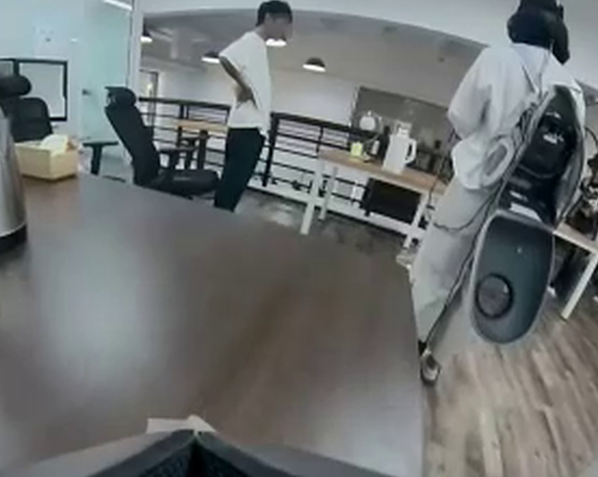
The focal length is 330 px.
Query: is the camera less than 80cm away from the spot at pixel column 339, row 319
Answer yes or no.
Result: yes
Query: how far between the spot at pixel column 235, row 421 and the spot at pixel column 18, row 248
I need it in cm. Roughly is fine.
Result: I get 41cm.
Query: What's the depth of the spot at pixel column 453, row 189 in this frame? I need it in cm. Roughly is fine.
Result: That's 137cm.
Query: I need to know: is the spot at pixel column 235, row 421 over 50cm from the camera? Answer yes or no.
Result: no
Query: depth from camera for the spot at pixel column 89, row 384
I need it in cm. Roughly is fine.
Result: 21cm, roughly.
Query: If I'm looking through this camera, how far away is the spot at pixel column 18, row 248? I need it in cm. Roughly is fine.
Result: It's roughly 37cm from the lens.
